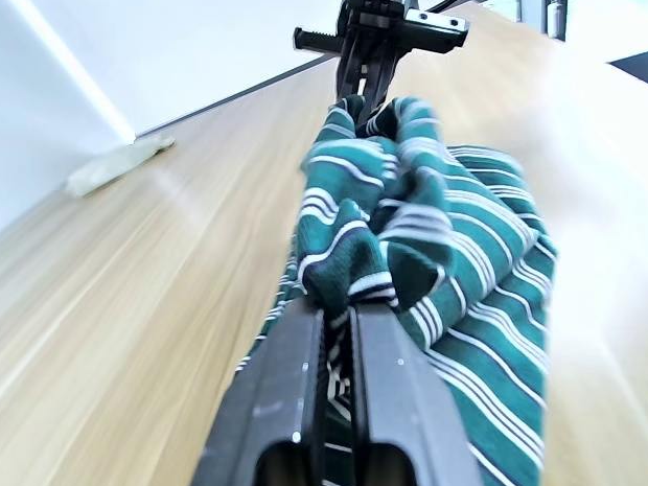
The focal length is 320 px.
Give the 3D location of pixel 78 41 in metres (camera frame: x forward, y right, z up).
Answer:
(0.791, -0.586, 0.482)

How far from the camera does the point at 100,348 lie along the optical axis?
0.850 feet

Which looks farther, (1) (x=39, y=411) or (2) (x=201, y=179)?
(2) (x=201, y=179)

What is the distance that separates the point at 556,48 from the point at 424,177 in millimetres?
392

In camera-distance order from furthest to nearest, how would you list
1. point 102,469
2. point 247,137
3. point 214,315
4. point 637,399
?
point 247,137 → point 214,315 → point 102,469 → point 637,399

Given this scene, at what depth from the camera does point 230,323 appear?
229 mm

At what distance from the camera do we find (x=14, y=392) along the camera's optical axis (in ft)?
0.828

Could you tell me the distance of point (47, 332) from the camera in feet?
1.010

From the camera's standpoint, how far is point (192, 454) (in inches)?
6.61

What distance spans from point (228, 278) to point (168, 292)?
0.206ft

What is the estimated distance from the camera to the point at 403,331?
72 millimetres

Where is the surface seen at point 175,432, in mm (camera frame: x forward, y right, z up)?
(181, -87, -111)

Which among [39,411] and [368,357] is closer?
[368,357]

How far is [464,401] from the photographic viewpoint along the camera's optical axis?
112mm

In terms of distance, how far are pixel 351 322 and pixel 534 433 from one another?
0.315ft

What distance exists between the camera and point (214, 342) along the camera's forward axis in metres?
0.221

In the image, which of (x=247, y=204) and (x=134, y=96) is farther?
(x=134, y=96)

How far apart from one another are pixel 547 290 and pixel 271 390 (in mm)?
146

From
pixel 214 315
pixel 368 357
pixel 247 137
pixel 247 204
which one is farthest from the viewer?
pixel 247 137

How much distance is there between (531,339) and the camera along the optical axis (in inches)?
5.01

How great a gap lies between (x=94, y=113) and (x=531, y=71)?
0.989 m

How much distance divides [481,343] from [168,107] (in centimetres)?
99.3

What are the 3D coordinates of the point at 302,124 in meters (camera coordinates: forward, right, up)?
(0.497, -0.032, 0.180)
